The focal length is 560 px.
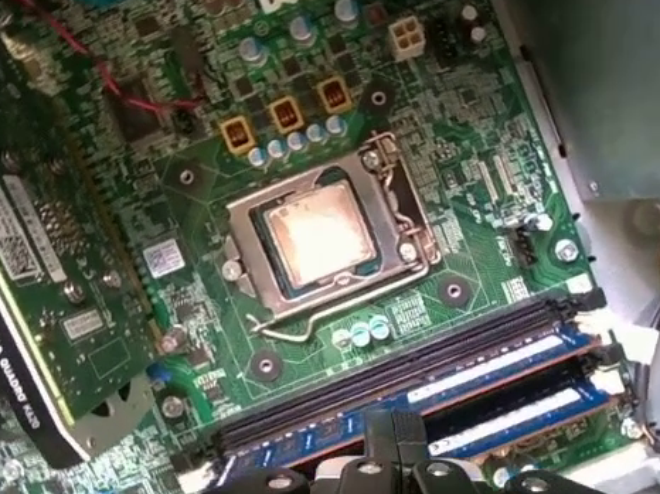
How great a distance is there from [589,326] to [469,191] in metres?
0.063

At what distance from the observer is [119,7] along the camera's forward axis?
0.204m

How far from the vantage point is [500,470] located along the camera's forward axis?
200 mm

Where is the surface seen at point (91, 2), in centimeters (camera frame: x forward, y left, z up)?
(20.0, 8.4, 8.6)

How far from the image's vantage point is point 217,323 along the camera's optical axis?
0.209 meters

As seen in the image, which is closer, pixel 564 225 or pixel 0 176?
pixel 0 176

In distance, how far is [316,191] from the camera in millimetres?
200

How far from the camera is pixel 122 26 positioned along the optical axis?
8.04 inches

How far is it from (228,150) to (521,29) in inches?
4.59

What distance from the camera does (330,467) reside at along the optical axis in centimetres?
12.8

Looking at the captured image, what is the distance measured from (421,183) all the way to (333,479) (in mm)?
115

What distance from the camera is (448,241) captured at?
204mm

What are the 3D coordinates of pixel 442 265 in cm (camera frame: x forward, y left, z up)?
(20.4, -4.1, -0.7)

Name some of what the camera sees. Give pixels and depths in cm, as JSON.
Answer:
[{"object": "graphics card", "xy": [20, 241], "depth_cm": 14.9}, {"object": "CPU socket", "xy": [317, 232], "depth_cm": 20.1}]

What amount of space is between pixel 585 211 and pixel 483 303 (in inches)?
2.11

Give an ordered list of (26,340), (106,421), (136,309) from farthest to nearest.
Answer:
(136,309) > (106,421) > (26,340)

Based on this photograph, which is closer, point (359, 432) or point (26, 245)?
point (26, 245)

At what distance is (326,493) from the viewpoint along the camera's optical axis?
0.115 metres
